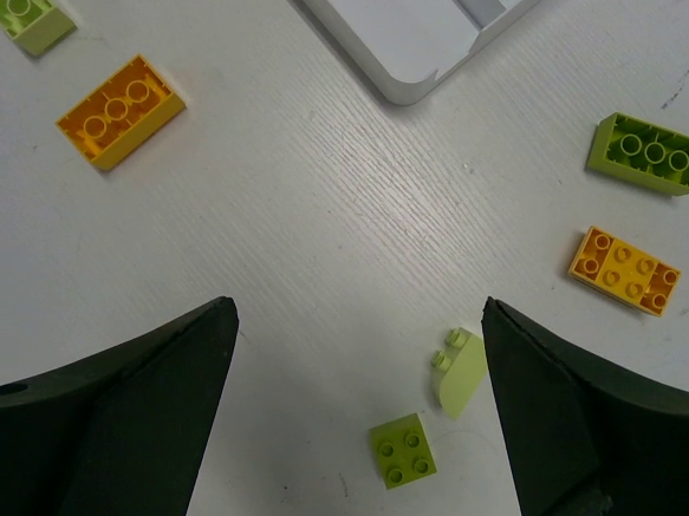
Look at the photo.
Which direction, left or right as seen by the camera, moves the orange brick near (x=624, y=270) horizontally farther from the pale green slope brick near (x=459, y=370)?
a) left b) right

b

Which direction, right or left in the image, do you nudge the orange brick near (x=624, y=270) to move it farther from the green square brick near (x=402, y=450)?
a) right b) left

a

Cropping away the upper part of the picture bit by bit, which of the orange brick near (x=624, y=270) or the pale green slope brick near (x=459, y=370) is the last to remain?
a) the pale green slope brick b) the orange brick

a

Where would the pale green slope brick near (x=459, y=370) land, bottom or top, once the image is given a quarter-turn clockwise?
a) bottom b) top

a

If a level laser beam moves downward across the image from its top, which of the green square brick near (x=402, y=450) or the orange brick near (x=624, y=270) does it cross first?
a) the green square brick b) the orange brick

b

